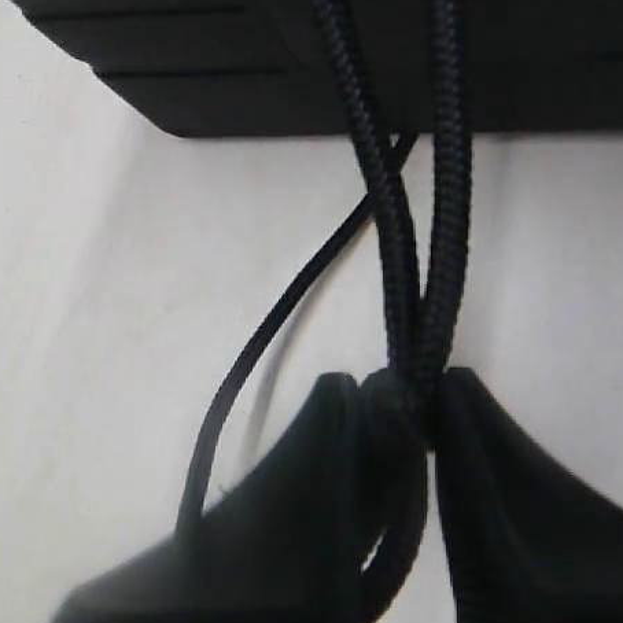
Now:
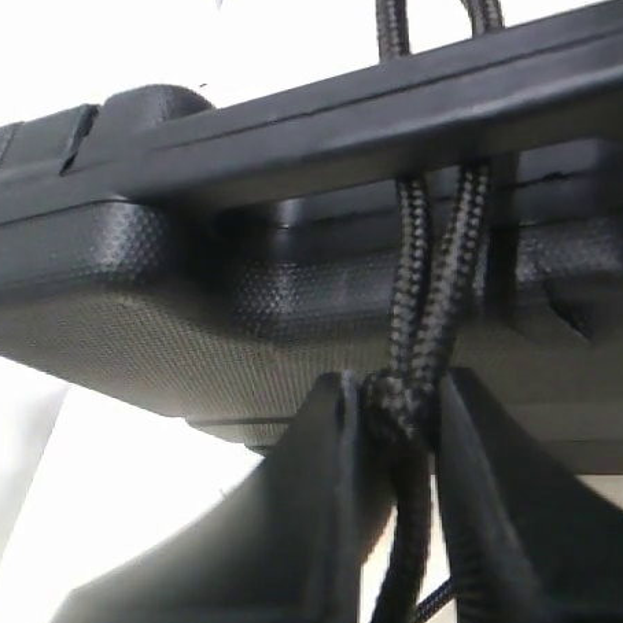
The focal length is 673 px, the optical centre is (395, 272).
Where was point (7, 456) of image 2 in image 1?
out of view
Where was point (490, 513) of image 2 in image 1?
on the gripper
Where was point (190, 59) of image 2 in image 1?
out of view
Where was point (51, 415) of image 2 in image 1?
out of view
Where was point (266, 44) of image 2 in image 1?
out of view
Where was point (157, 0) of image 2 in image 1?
out of view
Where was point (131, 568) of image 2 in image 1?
on the gripper
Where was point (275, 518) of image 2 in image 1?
on the gripper
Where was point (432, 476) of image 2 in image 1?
on the gripper
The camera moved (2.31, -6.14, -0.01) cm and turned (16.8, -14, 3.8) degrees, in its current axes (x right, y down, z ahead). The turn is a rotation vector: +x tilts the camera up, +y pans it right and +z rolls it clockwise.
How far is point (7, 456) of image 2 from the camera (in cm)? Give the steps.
Same point in image 1: out of view, so can't triangulate
Depth ~ 39.9 cm
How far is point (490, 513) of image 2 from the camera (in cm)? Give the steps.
Same point in image 1: it moves with the camera, so can't triangulate
Depth ~ 7.1 cm
